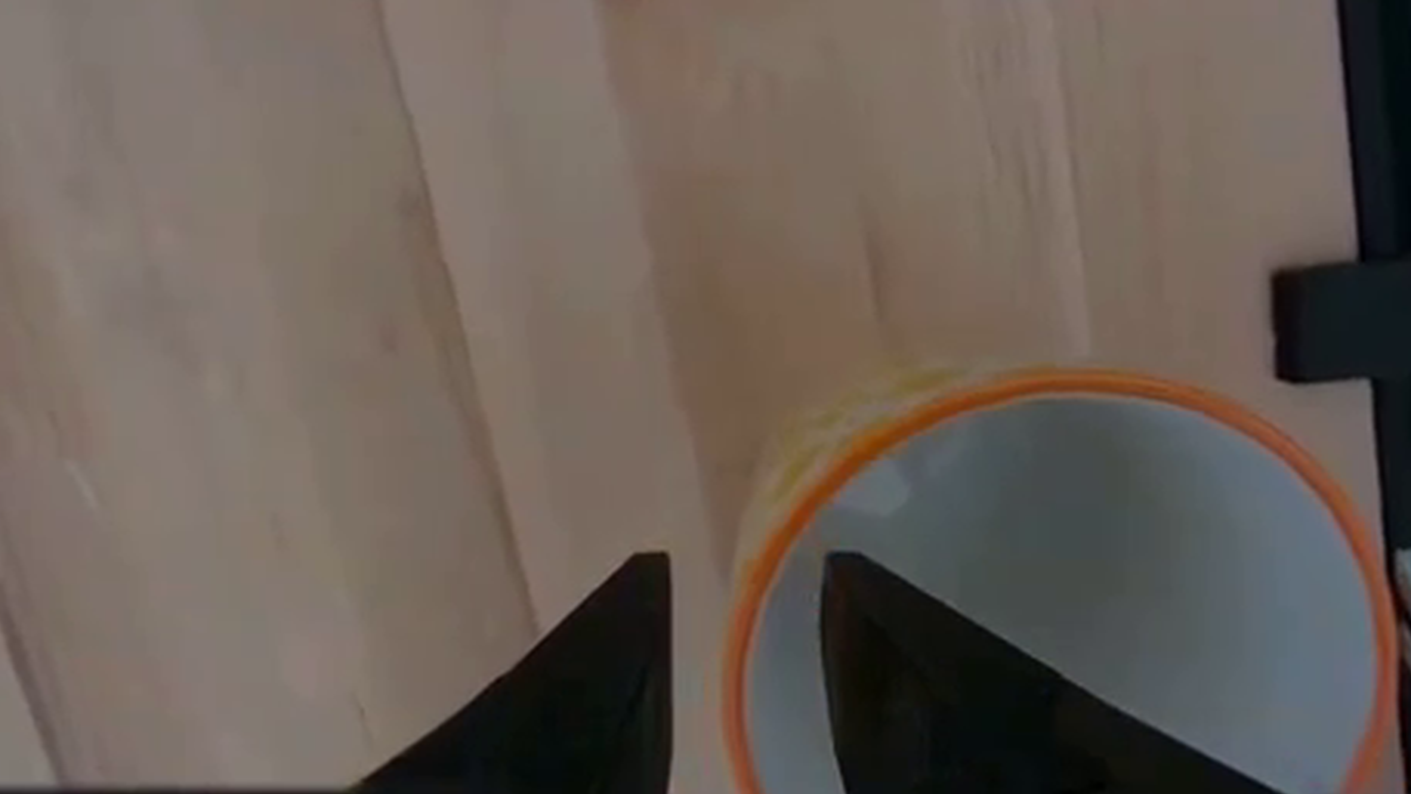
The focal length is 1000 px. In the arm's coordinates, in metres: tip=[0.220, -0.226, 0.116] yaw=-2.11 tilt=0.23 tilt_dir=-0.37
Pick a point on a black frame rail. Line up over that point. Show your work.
Black frame rail: pixel (1403, 146)
Going straight down, the gripper lands at: (735, 450)
Offset right in the image ~ 0.144 m
Offset up in the image ~ 0.067 m
Image right, in the arm's axes = (cos(yaw), sin(yaw)) = (cos(-2.11), sin(-2.11)) = (-0.513, -0.858)
Image up, in the arm's axes = (-sin(yaw), cos(yaw)) = (0.858, -0.513)
Move = offset right * image right + offset up * image up = 0.144 * (-0.513, -0.858) + 0.067 * (0.858, -0.513) = (-0.016, -0.158) m
Target = tip + move = (0.220, -0.226) + (-0.016, -0.158) = (0.204, -0.384) m
Distance to move = sqrt((-0.016)**2 + (-0.158)**2) = 0.159 m
Already lined up (within 0.02 m)? 0.159 >= 0.02, so no
